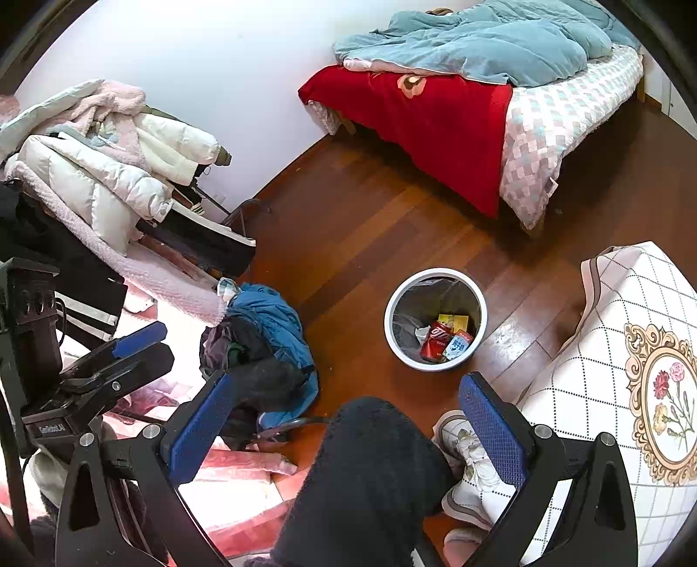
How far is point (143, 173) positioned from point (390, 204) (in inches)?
38.69

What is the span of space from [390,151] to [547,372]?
1.337m

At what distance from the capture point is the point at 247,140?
139.8 centimetres

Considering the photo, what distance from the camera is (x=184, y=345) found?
925 millimetres

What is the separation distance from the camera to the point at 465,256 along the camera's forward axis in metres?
0.890

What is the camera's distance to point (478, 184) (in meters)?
0.748

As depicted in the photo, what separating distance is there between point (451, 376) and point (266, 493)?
2.813ft

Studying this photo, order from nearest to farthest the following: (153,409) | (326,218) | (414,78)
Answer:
(153,409) → (414,78) → (326,218)

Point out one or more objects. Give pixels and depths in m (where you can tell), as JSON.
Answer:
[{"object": "yellow packet", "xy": [452, 322], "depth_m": 0.733}, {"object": "table", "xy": [631, 305]}, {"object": "milk carton", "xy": [456, 346], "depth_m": 0.674}, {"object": "red cola can", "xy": [435, 341], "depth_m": 0.713}]

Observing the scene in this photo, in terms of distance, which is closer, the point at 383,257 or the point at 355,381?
the point at 355,381

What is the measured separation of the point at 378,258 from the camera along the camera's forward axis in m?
1.064

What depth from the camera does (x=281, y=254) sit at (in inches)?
53.49

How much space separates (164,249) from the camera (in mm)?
1072

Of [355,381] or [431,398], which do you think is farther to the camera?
[355,381]

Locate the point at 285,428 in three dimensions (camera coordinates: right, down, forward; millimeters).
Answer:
(-204, 436, 797)

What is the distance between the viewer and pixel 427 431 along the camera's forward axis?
28.19 inches

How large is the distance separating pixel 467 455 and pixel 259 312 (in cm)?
81.1

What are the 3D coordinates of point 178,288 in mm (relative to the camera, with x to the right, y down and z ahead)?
(-472, -24, 652)
